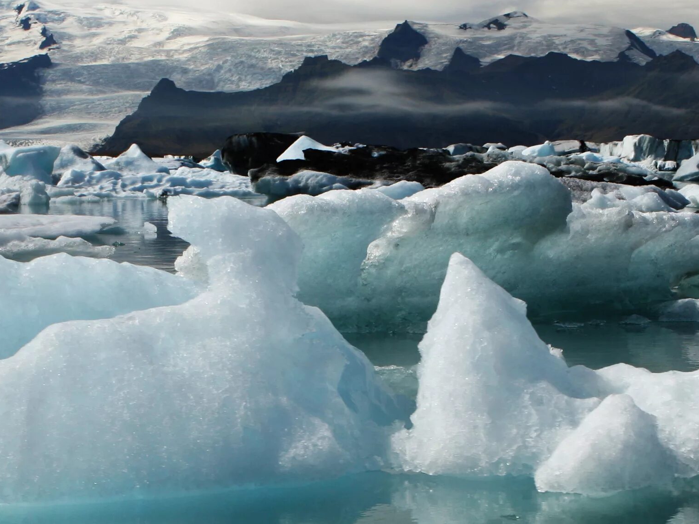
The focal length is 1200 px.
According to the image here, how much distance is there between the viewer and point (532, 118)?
264ft

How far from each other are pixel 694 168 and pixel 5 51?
6009 centimetres

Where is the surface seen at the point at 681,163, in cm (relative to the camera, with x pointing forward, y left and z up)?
(2687, -713, 212)

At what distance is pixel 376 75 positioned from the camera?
77.7 m

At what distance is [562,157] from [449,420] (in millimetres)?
24505

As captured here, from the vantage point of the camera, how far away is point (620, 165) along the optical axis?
26.2 metres

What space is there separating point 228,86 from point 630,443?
60786 millimetres

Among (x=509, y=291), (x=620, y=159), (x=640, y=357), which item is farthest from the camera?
(x=620, y=159)

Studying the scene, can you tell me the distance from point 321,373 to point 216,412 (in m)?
0.44

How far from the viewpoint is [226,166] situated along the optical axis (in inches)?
1303

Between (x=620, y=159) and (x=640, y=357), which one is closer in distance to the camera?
(x=640, y=357)

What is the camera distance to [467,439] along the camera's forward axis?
3.00 metres

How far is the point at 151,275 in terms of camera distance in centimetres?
356

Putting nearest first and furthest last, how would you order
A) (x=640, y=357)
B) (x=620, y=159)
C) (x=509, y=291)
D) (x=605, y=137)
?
(x=640, y=357) → (x=509, y=291) → (x=620, y=159) → (x=605, y=137)

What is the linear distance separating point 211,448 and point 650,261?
4.18 metres

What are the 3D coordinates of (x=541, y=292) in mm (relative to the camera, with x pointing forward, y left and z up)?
(6270, -972, -158)

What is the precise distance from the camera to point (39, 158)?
81.1ft

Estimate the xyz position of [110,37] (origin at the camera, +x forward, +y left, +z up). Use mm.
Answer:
(76157, 15245, 14308)

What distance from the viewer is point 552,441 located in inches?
118

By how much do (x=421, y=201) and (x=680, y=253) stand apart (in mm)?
1884

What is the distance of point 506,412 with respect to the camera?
9.98 feet

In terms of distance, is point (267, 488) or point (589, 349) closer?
point (267, 488)

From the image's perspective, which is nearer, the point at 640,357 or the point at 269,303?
the point at 269,303
